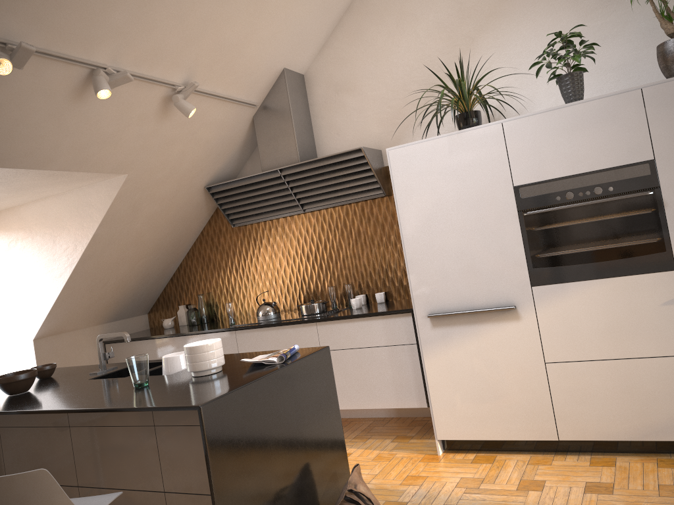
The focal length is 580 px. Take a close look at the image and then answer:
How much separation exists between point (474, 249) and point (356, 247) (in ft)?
4.65

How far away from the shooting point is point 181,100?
3903 mm

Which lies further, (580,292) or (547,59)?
(547,59)

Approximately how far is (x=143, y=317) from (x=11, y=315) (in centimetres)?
124

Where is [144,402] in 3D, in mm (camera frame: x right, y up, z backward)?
(-778, -708, -2356)

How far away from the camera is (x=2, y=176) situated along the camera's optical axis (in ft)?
11.9

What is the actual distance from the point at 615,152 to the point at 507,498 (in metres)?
1.92

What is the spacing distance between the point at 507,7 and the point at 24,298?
4.43 metres

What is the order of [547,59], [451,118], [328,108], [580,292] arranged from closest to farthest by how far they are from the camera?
1. [580,292]
2. [547,59]
3. [451,118]
4. [328,108]

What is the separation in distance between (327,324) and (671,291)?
2.22 metres

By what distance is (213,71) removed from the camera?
4.12 metres

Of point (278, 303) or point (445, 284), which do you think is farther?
point (278, 303)

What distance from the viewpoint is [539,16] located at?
4.07 m

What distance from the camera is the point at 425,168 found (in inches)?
145

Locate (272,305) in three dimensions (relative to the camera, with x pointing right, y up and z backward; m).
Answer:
(-0.53, -0.64, -4.78)

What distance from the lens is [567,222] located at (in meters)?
3.31

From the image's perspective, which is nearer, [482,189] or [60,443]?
[60,443]

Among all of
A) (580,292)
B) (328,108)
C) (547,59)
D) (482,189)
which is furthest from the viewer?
(328,108)

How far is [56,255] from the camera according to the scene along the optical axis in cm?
463

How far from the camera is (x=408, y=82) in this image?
14.9ft

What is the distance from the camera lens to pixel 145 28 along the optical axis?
3.44 metres

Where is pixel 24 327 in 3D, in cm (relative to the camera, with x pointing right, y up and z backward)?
(-260, -83, -485)

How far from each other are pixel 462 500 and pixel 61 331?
3653mm
